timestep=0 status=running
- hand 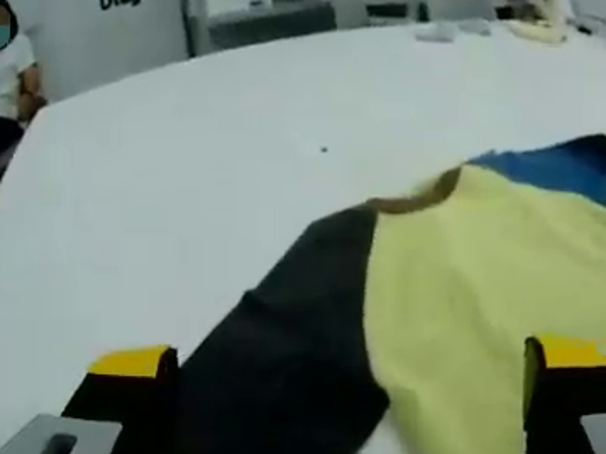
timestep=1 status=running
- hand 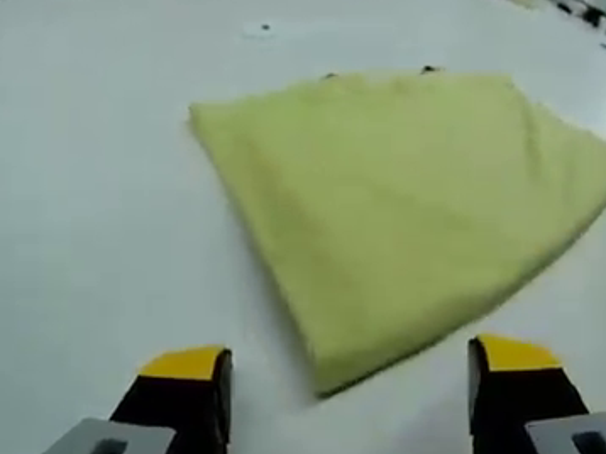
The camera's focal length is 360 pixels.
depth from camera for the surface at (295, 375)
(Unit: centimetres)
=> 14.2 centimetres
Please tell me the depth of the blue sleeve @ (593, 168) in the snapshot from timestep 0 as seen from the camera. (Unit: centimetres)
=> 34.2 centimetres
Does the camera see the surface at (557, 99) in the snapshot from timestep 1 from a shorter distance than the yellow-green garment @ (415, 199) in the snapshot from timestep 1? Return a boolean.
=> False
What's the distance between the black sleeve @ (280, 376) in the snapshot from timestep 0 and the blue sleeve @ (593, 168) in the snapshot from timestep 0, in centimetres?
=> 43.2 centimetres
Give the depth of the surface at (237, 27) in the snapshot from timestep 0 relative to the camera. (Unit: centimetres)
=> 212.8 centimetres
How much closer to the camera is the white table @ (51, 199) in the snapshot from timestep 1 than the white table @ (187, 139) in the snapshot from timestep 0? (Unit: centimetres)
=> 29.2 centimetres
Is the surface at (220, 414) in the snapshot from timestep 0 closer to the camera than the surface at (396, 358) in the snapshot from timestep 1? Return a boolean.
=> False
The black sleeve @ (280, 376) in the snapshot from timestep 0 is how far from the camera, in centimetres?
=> 20.5 centimetres
